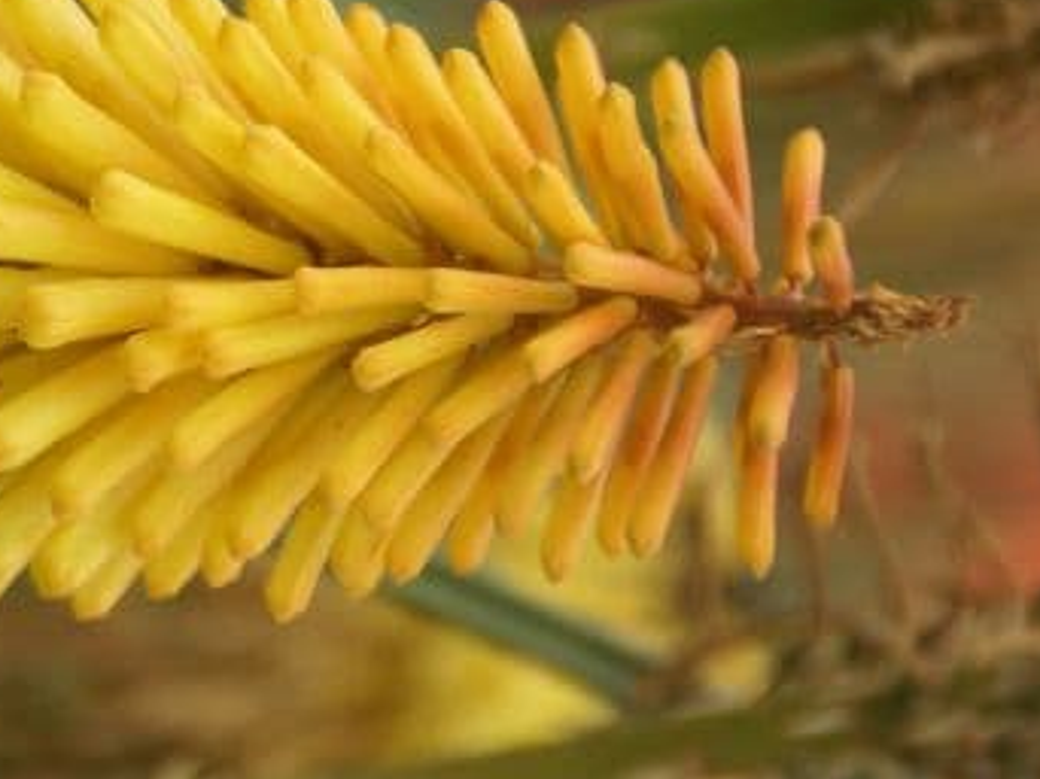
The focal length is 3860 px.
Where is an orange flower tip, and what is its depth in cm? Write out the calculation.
Pixel: (828, 448)
Edges: (819, 527), (840, 366)
Size in the image = √((840 - 819)² + (527 - 366)²) = 162 px
Physical size ≈ 1.4 cm
Distance = focal length × physical size / size in the image = 3860 × 1.4 / 162 = 33.4 cm
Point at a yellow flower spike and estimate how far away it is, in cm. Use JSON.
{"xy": [129, 296], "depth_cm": 32.3}
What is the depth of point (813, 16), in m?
0.418
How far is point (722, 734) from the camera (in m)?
0.423
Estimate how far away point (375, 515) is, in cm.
33.0
